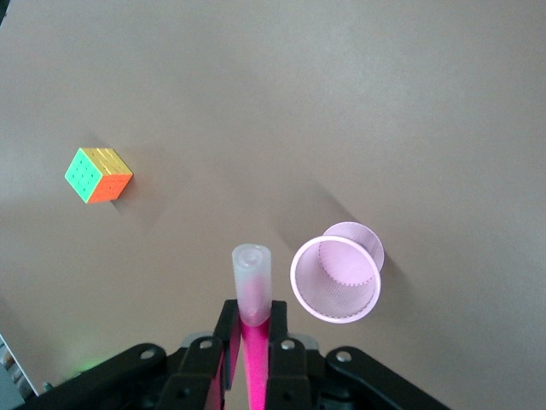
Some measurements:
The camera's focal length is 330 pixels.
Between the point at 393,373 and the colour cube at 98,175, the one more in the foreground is the point at 393,373.
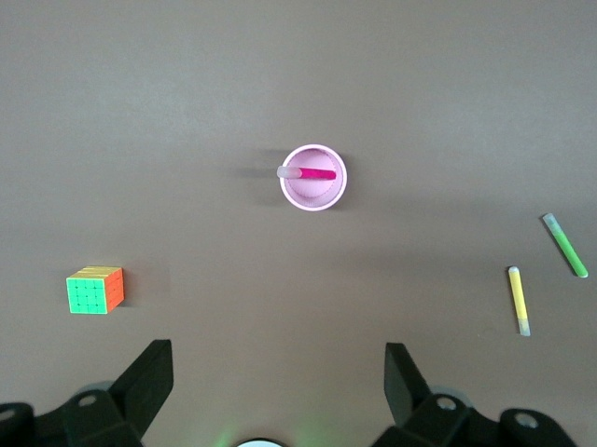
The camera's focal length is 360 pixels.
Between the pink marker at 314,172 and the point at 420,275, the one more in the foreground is the pink marker at 314,172.
